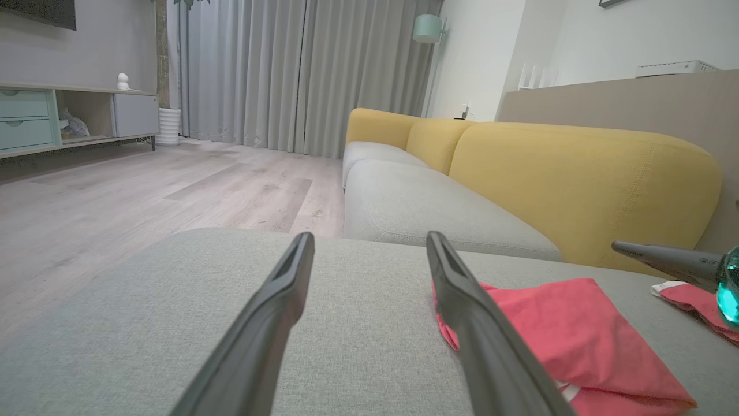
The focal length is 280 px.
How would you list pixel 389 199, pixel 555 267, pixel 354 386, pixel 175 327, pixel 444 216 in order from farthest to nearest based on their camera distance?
pixel 389 199 → pixel 444 216 → pixel 555 267 → pixel 175 327 → pixel 354 386

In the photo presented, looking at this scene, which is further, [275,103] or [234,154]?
[275,103]

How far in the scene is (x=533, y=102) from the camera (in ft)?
4.933

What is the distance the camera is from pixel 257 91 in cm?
340.4

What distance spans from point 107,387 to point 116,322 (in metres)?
0.080

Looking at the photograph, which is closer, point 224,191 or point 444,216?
point 444,216

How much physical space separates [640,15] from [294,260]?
196.2cm

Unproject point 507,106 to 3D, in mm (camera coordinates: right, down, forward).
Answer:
(877, -718, 1762)

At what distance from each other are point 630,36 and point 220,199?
227.4 cm

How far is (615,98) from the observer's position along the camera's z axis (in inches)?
40.46

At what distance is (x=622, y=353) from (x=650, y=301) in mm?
274

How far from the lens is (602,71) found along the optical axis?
140.1 cm

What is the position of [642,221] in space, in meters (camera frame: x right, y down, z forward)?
(0.670, 0.005, 0.661)

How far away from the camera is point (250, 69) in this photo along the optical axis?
3.317m

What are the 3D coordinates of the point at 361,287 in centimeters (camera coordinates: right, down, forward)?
(-1.0, 8.4, 34.8)

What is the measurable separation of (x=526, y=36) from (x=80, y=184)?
2769 millimetres

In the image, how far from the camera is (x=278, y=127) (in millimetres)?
3569

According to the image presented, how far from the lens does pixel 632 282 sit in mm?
509

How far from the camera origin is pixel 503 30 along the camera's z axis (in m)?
1.866

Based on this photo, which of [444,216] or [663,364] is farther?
[444,216]

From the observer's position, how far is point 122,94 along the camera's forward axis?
1997 millimetres

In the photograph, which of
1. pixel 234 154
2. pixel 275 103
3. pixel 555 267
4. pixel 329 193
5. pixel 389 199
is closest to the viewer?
pixel 555 267

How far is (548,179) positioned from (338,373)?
94.2 centimetres
